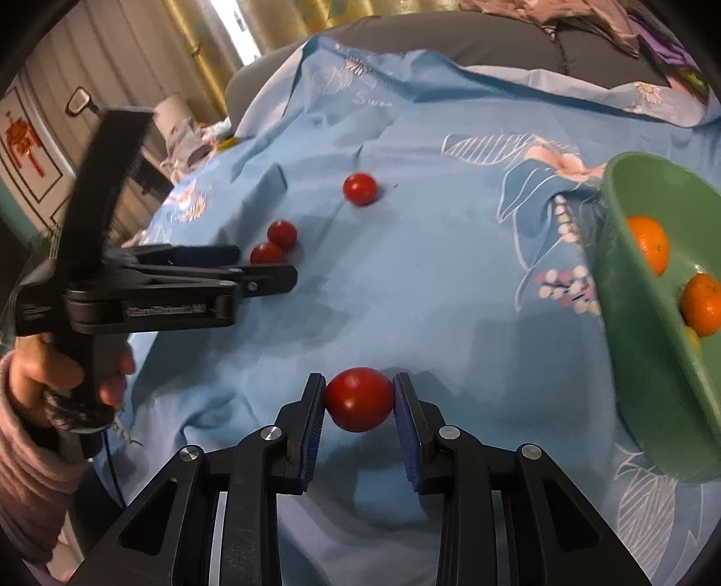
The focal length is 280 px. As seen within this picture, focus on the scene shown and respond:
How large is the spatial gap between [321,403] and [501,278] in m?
0.126

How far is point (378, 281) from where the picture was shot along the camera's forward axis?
182mm

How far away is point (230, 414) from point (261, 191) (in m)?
0.223

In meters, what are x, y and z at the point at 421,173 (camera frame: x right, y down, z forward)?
(0.057, -0.126, 0.231)

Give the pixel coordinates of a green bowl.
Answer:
(630, 315)

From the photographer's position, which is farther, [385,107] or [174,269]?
[385,107]

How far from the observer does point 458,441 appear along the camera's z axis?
0.073 meters

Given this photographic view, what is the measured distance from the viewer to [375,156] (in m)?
0.245

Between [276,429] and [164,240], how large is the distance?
0.383 metres

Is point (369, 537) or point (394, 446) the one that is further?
point (394, 446)

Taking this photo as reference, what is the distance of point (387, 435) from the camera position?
121 mm

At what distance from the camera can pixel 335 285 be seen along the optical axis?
19.2 cm

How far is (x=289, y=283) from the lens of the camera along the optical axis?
0.563 feet

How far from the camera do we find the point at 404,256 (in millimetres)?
188

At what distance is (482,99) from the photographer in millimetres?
340

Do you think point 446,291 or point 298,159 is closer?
point 446,291

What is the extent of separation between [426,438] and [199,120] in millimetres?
1417

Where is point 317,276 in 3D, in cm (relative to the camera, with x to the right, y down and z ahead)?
(-3.1, -2.4, 20.1)
